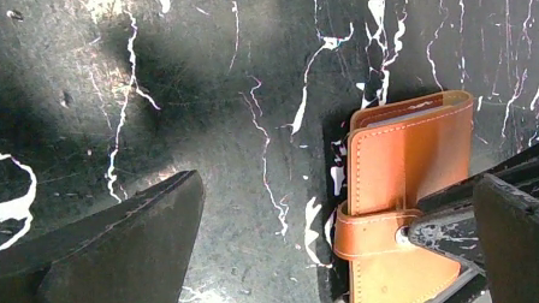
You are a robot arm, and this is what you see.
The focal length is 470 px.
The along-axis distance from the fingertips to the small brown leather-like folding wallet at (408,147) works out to 44 mm.
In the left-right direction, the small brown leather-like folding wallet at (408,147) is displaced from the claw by 32 mm right.
